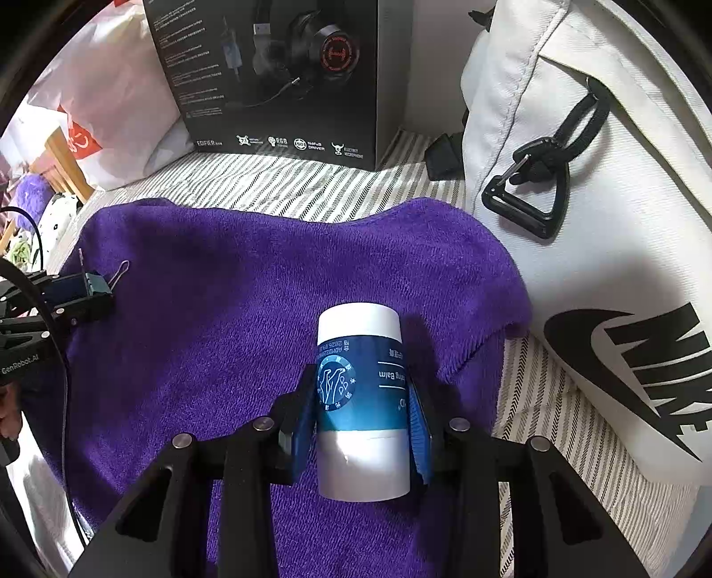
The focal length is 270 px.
1. 5 centimeters — is the blue-and-white balm tube near (x=362, y=400) closer than that to the camera? (yes/no)
No
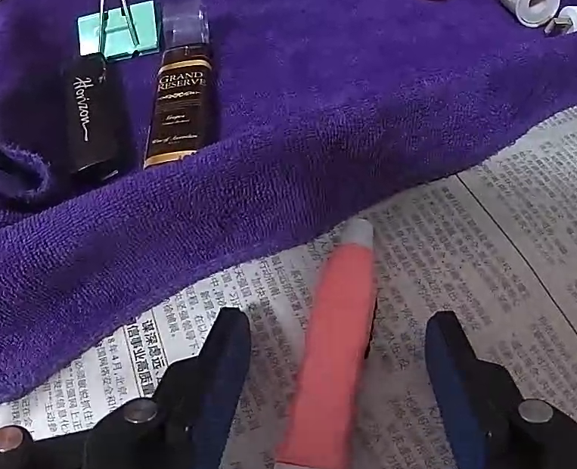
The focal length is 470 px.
2. 9.4 centimeters — is the purple towel near (x=345, y=104) closer than that to the camera? (yes/no)
No
